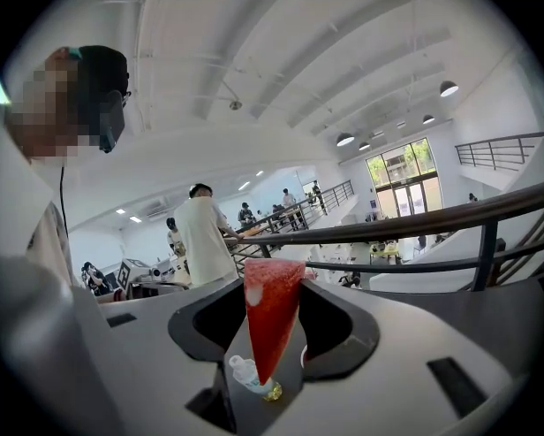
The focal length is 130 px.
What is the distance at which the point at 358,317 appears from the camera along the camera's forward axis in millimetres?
47

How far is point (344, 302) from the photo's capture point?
58 mm

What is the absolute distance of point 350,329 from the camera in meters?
0.045

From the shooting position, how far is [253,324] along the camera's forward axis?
82 mm

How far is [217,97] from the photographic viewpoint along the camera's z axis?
1650 millimetres

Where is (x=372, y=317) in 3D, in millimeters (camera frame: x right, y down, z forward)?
(46, 46, 45)

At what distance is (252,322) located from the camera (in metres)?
0.082

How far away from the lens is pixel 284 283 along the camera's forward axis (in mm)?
85

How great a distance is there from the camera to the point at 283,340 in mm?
84

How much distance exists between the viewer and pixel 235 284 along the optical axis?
89 millimetres

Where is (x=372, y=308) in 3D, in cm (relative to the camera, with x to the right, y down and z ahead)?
(4.9, 4.4, 4.9)
